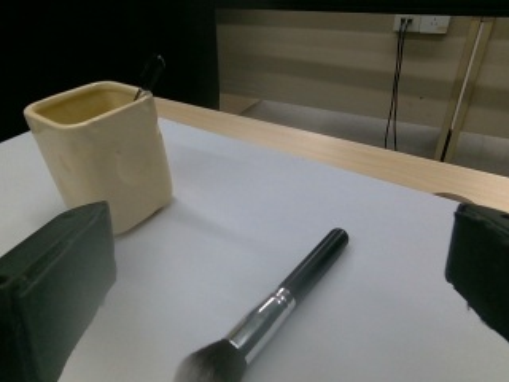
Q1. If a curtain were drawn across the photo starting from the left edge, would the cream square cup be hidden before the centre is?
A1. Yes.

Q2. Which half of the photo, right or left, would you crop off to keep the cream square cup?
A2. Right.

